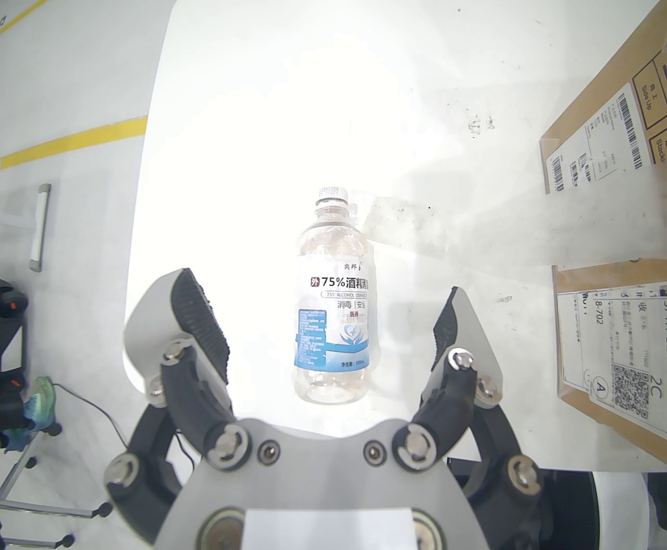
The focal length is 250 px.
[request] The bottle at (x=334, y=308) — depth? A rough figure will do.
[reply] ~7 inches
[request] What's the difference between how far the spot at pixel (x=56, y=296) is and how far the spot at pixel (x=251, y=274) is from the camera? A rough figure will do.
[reply] ~35 inches
[request] Measure the spot at pixel (x=128, y=192) to the bottle at (x=334, y=308), straight line. A rough figure will do.
[reply] ~53 inches
[request] what depth is the spot at pixel (x=359, y=91) at
A rough figure will do.
[reply] ~10 inches
[request] How far away from the viewer does the spot at pixel (x=93, y=327) sit? A rough figure will do.
[reply] ~43 inches
[request] How far do you reckon the spot at pixel (x=93, y=327) is from the spot at pixel (x=359, y=91)? A rough figure will do.
[reply] ~57 inches
